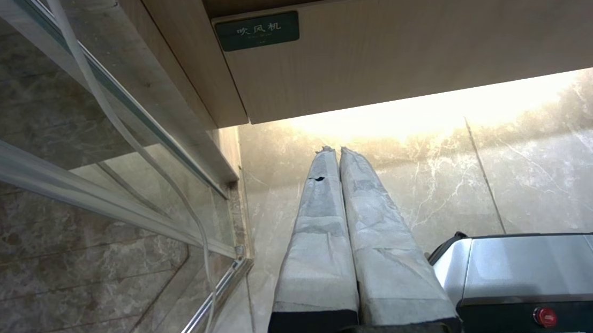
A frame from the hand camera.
* **the spot at 262,169 depth estimate:** 31.1 inches
* **excess range of the spot at 578,4 relative to the spot at 307,7:** 3.3 inches
* **the spot at 307,7 → the spot at 578,4 length:** 15.0 inches
* **nearest to cam (the spot at 545,186|the spot at 562,36):** The spot at 562,36
* **camera depth of the spot at 431,120:** 33.8 inches
* **range to the spot at 468,196:** 31.2 inches
